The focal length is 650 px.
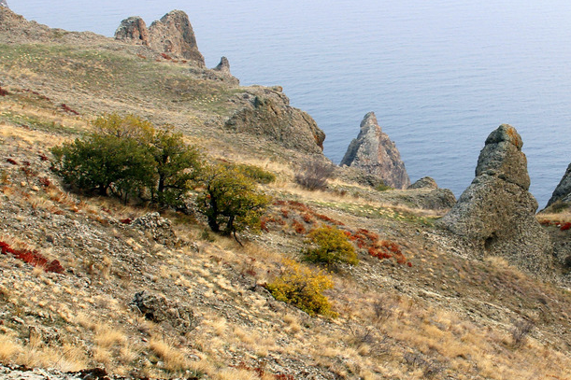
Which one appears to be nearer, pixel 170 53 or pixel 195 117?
pixel 195 117

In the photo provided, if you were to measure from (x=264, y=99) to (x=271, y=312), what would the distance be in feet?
117

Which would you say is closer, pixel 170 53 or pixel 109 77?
pixel 109 77

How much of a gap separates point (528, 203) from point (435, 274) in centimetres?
831

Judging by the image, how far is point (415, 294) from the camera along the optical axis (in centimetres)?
2390

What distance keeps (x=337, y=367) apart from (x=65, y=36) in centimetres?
5593

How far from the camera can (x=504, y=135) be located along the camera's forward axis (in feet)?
105

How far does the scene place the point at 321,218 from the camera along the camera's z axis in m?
28.9

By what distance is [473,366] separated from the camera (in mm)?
17633

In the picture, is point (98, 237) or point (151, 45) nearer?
point (98, 237)

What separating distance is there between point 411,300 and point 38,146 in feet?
48.4

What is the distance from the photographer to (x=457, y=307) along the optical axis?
78.2 feet

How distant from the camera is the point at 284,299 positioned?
1788 centimetres

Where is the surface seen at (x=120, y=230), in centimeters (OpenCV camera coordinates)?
(-429, 115, 1856)

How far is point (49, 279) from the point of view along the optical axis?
44.6ft

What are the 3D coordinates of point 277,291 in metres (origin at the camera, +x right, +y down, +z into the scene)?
(-0.15, 2.83, 17.96)

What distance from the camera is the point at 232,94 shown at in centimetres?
5417

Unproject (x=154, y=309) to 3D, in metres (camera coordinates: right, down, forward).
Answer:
(-2.49, 2.40, 13.35)

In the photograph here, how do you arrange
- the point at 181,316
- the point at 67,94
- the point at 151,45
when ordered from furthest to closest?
the point at 151,45, the point at 67,94, the point at 181,316

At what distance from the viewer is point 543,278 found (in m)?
29.1

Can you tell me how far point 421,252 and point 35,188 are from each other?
15.5m

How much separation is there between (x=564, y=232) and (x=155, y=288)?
24.1 metres

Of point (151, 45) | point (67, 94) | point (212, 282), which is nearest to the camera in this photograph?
point (212, 282)
